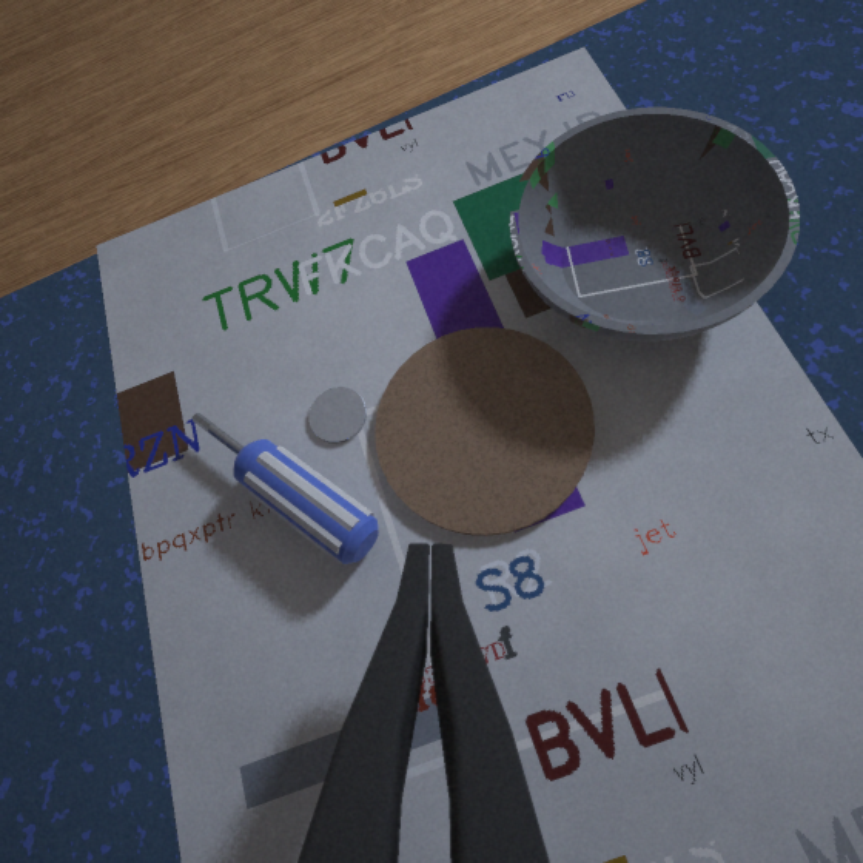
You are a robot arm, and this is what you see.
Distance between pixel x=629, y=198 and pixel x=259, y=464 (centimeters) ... 19 cm
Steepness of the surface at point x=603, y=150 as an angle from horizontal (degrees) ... 62°
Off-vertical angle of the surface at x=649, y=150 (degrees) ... 32°
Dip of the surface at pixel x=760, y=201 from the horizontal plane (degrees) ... 64°
